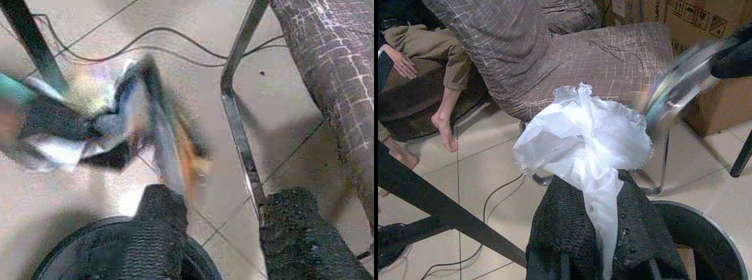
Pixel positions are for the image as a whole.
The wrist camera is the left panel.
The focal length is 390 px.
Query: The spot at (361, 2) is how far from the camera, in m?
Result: 0.412 m
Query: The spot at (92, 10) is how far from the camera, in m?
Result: 0.924 m
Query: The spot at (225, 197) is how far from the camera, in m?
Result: 0.744 m
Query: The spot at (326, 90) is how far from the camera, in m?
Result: 0.391 m
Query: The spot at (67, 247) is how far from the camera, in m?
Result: 0.480 m
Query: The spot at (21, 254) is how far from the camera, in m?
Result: 0.685 m
